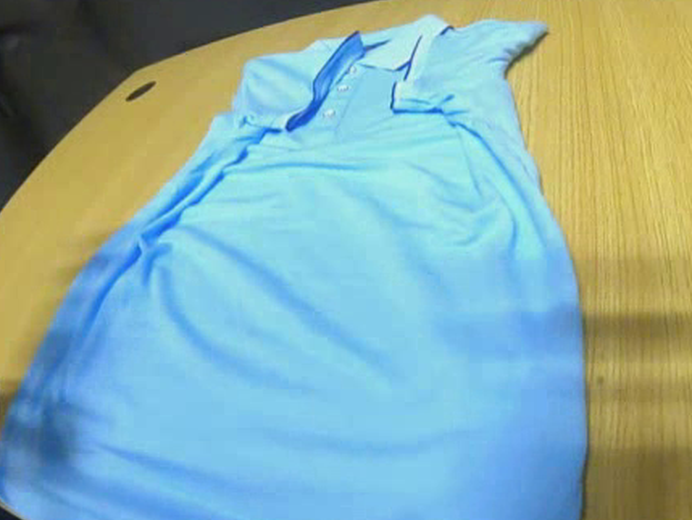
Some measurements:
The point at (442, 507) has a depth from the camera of 0.172 m.
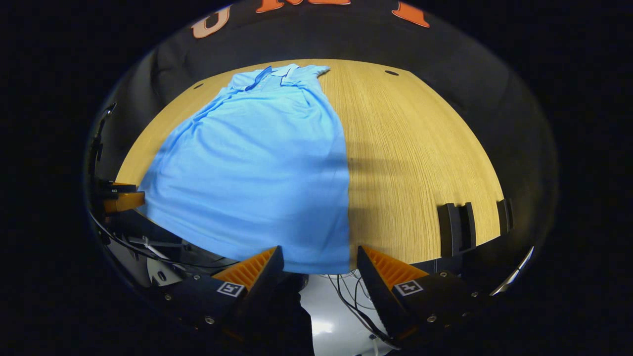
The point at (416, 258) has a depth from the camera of 0.124 m.
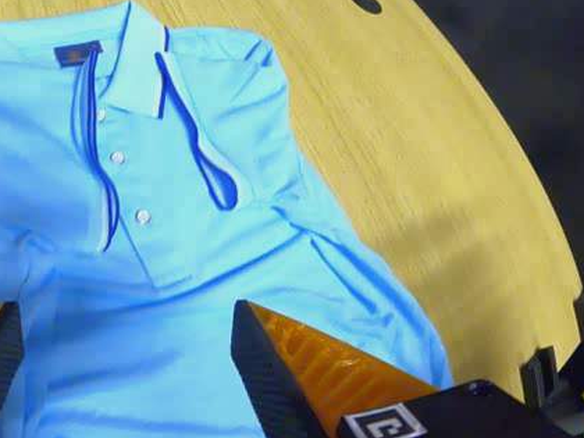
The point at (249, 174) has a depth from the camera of 0.325 m.
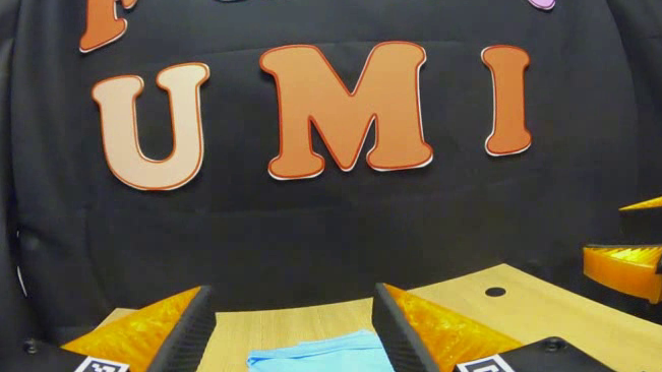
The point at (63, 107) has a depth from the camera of 0.651 m.
